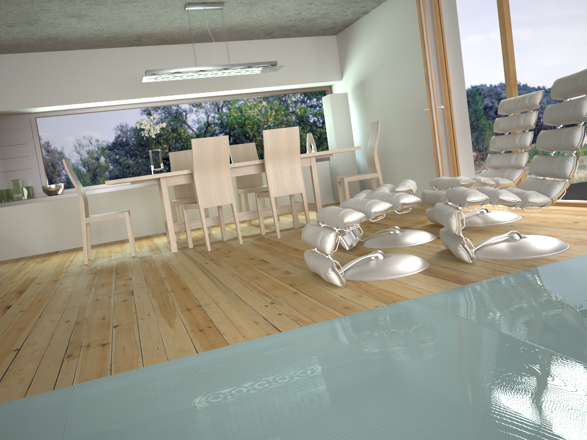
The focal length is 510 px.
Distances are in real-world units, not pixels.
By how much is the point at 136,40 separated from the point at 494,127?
4.38 metres

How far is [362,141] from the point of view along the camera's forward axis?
727cm

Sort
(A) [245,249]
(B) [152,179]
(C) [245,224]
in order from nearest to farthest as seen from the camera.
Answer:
(A) [245,249] → (B) [152,179] → (C) [245,224]

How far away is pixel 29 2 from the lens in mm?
4602

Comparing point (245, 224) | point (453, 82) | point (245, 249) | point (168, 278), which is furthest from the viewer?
point (245, 224)

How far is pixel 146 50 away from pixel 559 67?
4862 millimetres

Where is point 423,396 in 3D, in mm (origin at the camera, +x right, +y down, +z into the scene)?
(358, 530, 1403)

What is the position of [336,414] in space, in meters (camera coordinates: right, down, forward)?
(0.12, 0.57, 1.37)

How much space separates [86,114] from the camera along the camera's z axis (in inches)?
268

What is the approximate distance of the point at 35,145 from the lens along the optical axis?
21.6 feet

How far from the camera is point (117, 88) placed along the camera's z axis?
652cm

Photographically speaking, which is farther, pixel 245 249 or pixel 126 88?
pixel 126 88

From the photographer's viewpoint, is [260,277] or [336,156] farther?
[336,156]

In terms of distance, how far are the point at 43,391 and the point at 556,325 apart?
1.84 metres

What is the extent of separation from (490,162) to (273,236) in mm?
2094

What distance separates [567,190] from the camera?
4280mm

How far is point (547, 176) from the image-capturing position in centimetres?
298

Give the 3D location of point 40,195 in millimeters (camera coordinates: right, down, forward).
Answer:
(-3303, -119, 6632)

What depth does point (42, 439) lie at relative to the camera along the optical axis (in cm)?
147

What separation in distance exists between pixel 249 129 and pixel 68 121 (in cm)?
247

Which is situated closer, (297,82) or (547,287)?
(547,287)

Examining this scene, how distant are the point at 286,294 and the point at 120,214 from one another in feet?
9.11

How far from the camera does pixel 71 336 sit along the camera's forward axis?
8.13ft
